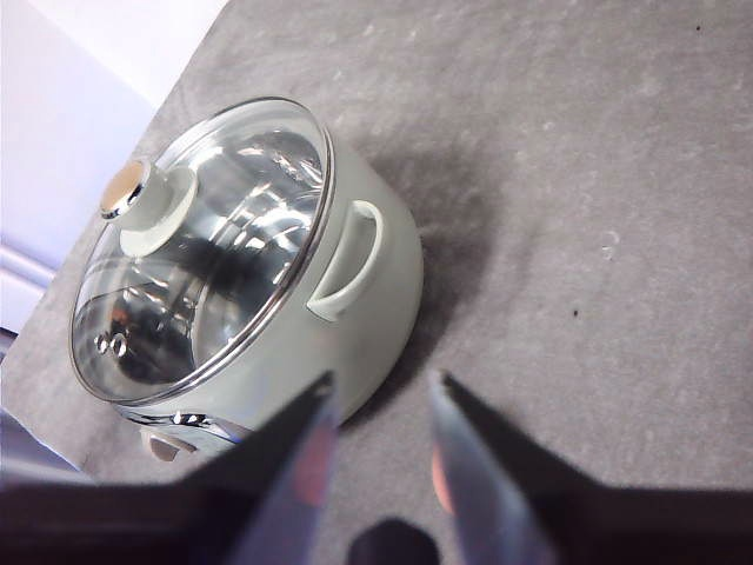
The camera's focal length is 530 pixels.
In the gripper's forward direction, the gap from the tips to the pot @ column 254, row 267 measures 33.7 centimeters.
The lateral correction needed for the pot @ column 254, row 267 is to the left.
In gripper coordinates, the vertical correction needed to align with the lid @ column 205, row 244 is 6.8 centimeters down.
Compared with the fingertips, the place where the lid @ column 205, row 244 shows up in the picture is higher.
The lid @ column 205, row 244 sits 37.8 centimeters from the gripper's fingertips.
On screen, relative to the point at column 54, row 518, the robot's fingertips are higher.
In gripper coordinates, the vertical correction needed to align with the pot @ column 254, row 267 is 9.0 centimeters down.
